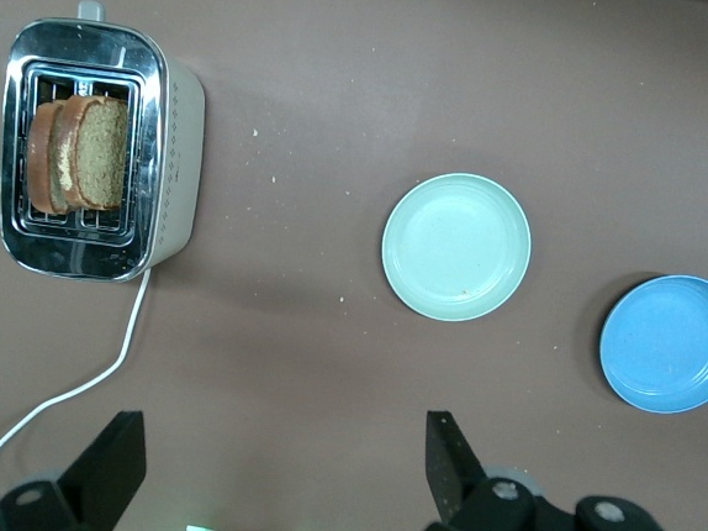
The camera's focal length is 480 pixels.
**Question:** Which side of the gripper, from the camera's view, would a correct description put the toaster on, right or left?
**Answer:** left

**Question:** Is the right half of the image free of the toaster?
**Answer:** yes

